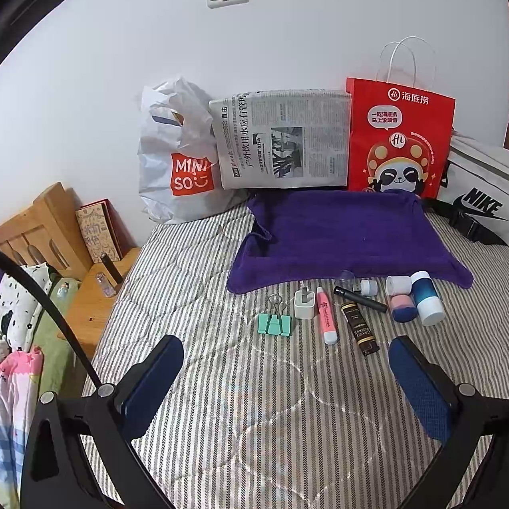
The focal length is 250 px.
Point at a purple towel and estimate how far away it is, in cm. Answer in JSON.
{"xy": [347, 237], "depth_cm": 42.8}
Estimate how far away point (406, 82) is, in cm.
38.5
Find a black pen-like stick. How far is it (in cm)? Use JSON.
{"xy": [360, 298], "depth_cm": 31.9}
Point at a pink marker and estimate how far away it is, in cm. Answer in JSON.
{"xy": [326, 320], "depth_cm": 30.4}
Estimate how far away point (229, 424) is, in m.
0.223
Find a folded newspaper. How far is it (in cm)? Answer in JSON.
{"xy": [283, 140], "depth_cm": 43.0}
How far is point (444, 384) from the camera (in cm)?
6.6
